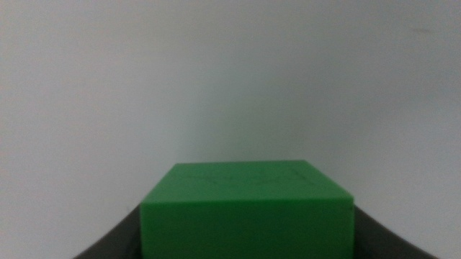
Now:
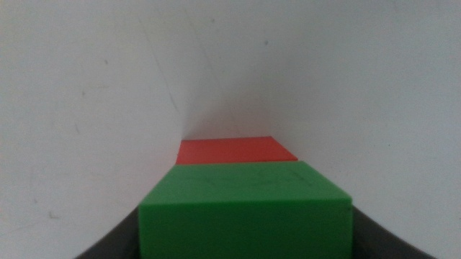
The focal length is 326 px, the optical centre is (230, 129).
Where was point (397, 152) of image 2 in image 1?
out of view
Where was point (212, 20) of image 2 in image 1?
out of view
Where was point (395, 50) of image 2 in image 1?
out of view
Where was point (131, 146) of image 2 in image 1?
out of view
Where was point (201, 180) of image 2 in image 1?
moved
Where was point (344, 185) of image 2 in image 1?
out of view
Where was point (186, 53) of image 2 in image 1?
out of view
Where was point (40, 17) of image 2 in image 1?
out of view
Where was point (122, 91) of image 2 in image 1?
out of view
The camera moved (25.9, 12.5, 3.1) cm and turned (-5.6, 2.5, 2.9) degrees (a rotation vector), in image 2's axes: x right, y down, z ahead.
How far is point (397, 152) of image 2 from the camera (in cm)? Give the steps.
Match in image 1: out of view, so can't triangulate
Depth by eye ~ 18.8 cm
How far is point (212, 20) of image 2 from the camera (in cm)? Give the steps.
Match in image 1: out of view, so can't triangulate
Depth by eye ~ 16.8 cm
